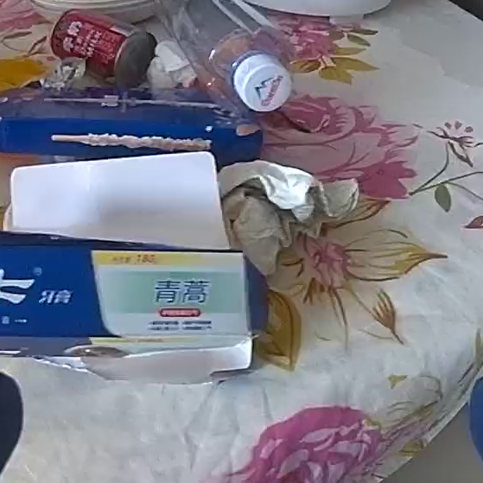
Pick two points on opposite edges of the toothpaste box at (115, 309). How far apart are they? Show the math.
Actual size ≈ 5.1 cm
Endpoints: (112, 356), (121, 243)
Size in the image = √((121 - 112)² + (356 - 243)²) = 113 px
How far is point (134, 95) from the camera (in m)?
0.350
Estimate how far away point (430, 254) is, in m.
0.324
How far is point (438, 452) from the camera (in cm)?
54.0
